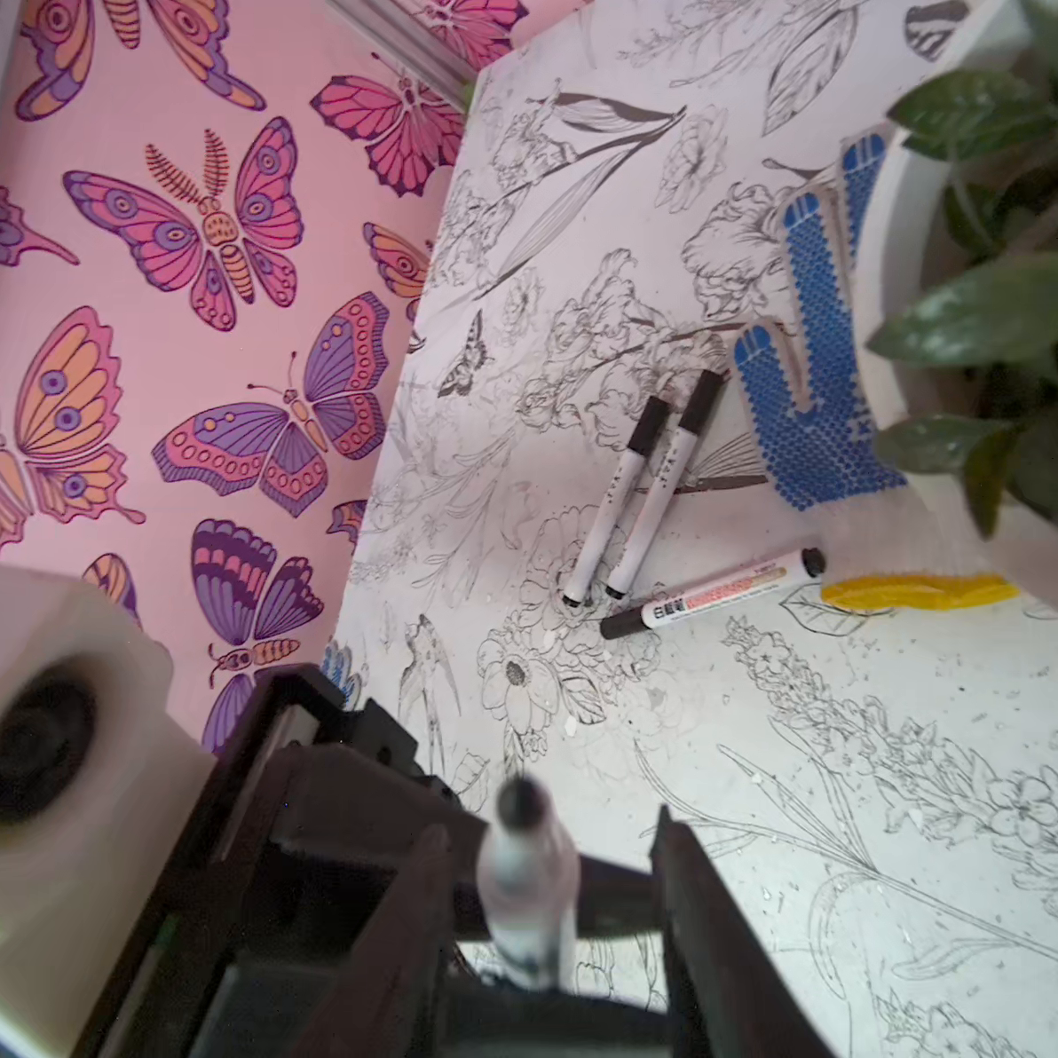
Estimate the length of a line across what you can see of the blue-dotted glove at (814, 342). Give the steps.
Actual size ≈ 16.2 cm
Edges: (805, 190), (824, 501)
Apparent size = √((824 − 805)² + (501 − 190)²) = 312 px
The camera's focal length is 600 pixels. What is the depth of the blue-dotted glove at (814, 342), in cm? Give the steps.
Distance = focal length × actual size ÷ apparent size = 600 × 16.2 ÷ 312 = 31.2 cm
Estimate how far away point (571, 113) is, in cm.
51.2
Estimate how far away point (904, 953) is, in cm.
23.4
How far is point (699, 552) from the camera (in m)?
0.338
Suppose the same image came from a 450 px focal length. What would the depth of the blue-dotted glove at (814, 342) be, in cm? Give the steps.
Distance = focal length × actual size ÷ apparent size = 450 × 16.2 ÷ 312 = 23.4 cm
